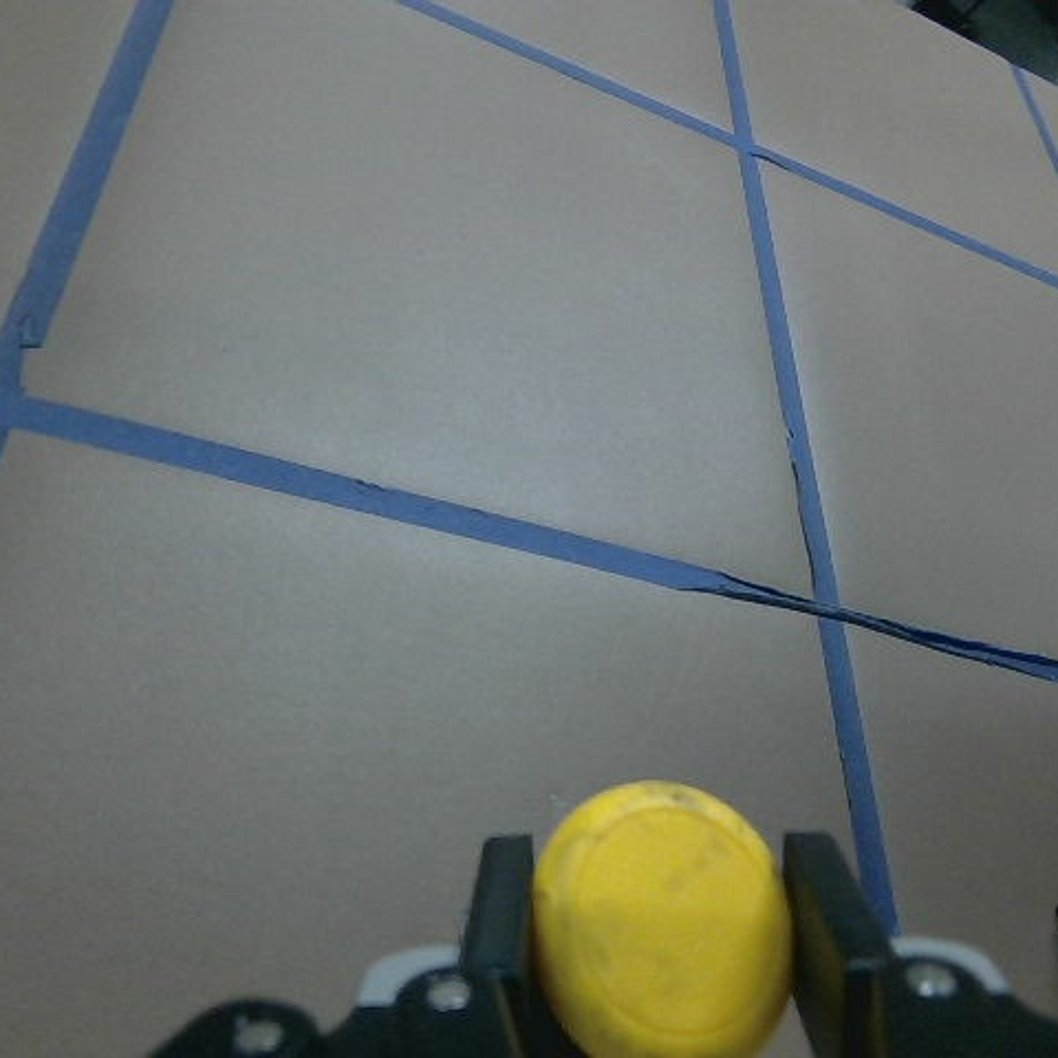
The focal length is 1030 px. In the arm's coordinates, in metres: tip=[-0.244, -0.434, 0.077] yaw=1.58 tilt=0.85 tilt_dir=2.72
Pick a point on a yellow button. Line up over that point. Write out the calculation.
Yellow button: at (662, 918)
Going straight down, the gripper lands at: (655, 898)
Error right in the image ≈ -0.011 m
Error up in the image ≈ -0.010 m
Image right, in the arm's axes = (cos(yaw), sin(yaw)) = (cos(1.58), sin(1.58)) = (-0.009, 1.000)
Image up, in the arm's axes = (-sin(yaw), cos(yaw)) = (-1.000, -0.009)
Move = error right · image right + error up · image up = -0.011 · (-0.009, 1.000) + (-0.010) · (-1.000, -0.009) = (0.010, -0.011) m
New position = tip + move = (-0.244, -0.434) + (0.010, -0.011) = (-0.234, -0.445) m
Length of the move = √(0.010² + (-0.011)²) = 0.015 m
Already lined up (within 0.02 m)? 0.015 < 0.02, so yes
